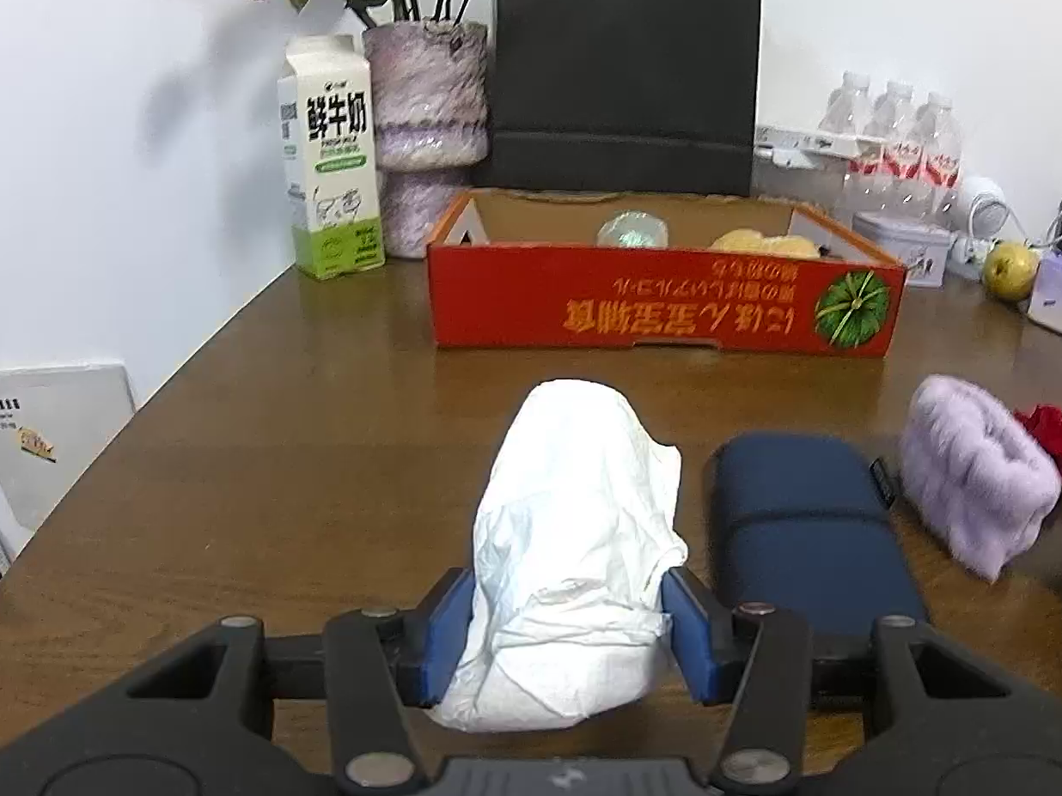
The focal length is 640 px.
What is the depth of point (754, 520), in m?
0.226
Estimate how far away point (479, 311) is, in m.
0.403
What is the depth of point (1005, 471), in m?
0.207
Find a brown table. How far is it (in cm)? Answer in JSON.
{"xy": [298, 471], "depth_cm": 29.1}
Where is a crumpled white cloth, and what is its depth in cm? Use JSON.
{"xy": [573, 504], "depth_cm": 15.5}
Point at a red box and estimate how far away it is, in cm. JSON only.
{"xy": [659, 306], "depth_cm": 40.5}
